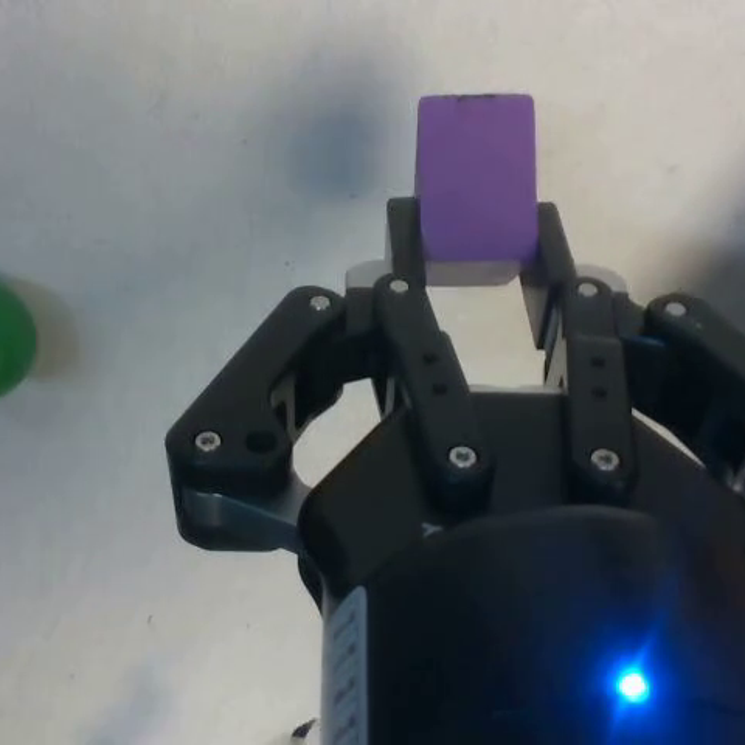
the purple block - width:
26 millimetres.
